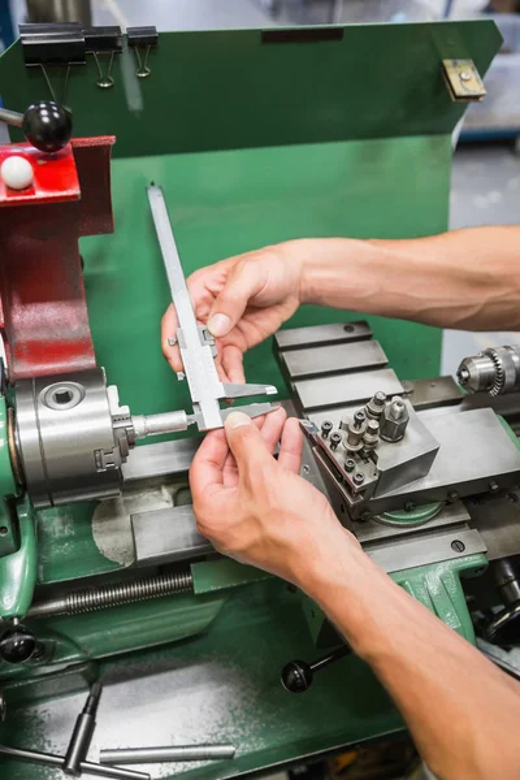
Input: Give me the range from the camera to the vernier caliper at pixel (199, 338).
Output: 72.3cm
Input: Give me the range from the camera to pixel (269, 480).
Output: 62.6cm
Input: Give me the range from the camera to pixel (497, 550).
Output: 69.8cm
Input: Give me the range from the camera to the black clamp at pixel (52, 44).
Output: 75.3cm
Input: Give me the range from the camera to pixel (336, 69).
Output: 86.7cm
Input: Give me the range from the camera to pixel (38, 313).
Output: 70.3cm
